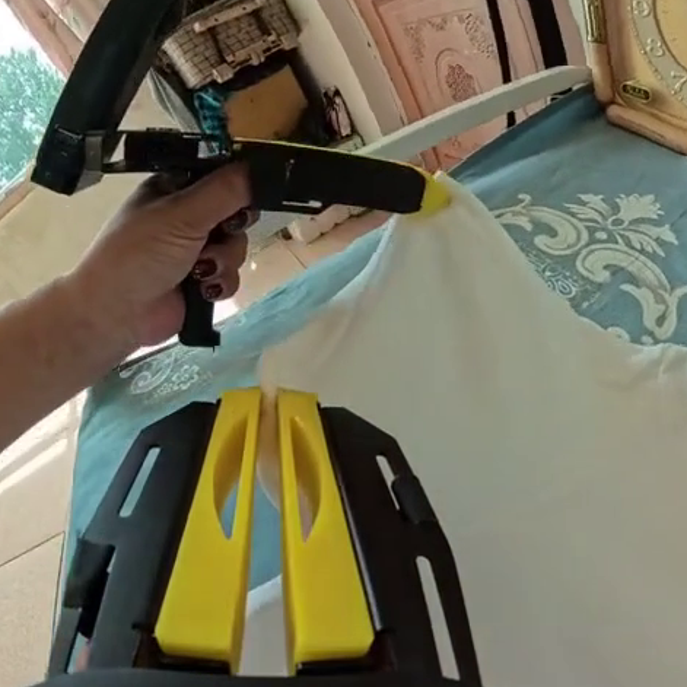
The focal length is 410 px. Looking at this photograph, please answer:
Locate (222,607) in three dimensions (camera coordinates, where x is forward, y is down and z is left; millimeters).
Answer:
(56, 43, 19)

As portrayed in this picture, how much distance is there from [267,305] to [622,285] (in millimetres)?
371

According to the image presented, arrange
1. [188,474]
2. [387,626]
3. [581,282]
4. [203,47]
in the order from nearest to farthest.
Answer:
1. [387,626]
2. [188,474]
3. [581,282]
4. [203,47]

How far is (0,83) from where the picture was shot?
5.112 feet

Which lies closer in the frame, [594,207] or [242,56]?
[594,207]

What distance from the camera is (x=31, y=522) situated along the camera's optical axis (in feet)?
3.887

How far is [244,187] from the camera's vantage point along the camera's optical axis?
19.6cm

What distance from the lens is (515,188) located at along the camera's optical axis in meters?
0.471

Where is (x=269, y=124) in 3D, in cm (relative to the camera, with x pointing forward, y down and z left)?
(162.3, -94.1, 28.0)

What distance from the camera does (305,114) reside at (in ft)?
5.461

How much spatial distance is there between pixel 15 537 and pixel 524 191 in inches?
75.30

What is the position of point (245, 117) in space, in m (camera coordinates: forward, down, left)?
(1.566, -0.957, 0.367)

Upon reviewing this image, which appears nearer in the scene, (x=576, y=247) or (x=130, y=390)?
(x=576, y=247)

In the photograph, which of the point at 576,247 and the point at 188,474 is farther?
the point at 576,247

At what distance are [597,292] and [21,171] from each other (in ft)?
9.060

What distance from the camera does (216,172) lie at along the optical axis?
191mm

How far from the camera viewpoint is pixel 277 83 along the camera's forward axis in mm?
1529

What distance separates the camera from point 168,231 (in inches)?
7.37

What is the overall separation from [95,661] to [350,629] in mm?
42

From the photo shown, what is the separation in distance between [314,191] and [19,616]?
1580 mm

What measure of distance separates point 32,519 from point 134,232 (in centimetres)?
167.0

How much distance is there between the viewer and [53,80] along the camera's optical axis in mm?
1670

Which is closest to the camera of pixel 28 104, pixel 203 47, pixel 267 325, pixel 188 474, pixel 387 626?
pixel 387 626
